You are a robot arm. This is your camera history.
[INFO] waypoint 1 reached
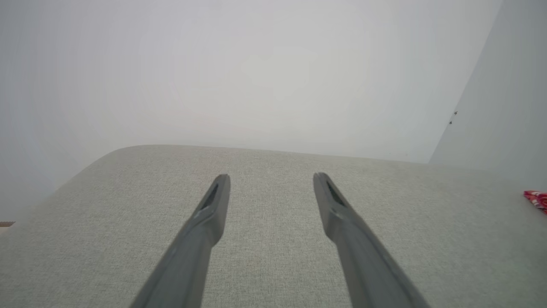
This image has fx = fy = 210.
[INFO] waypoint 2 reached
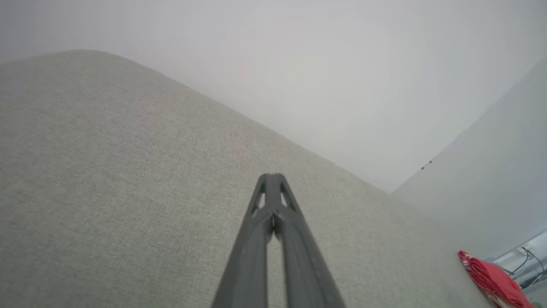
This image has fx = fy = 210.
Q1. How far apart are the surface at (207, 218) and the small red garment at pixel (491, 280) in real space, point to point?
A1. I get 61.9 centimeters.

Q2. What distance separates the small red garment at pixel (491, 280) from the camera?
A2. Its depth is about 41.4 centimeters.

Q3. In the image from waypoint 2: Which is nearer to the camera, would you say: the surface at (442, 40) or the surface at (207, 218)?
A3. Should be the surface at (207, 218).

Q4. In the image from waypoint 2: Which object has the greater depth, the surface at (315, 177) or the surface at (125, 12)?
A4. That's the surface at (125, 12).

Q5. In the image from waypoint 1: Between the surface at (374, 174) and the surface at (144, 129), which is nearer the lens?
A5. That's the surface at (374, 174).

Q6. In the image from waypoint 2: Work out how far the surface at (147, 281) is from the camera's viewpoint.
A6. Roughly 16.0 centimeters.

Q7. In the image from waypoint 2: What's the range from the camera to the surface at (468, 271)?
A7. 45.8 centimeters or so.

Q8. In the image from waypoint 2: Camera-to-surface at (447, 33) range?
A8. 53.6 centimeters from the camera.

